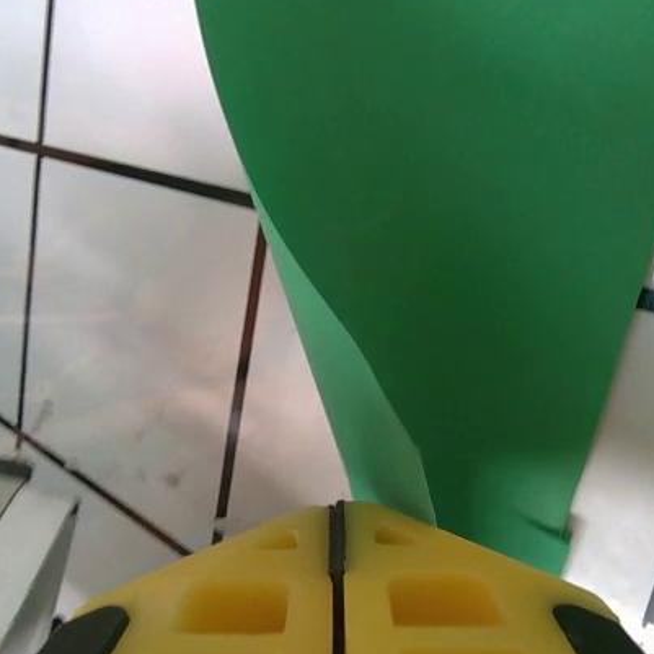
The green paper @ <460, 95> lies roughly 8 cm from the fingertips.
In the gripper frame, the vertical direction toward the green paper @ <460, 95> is up.
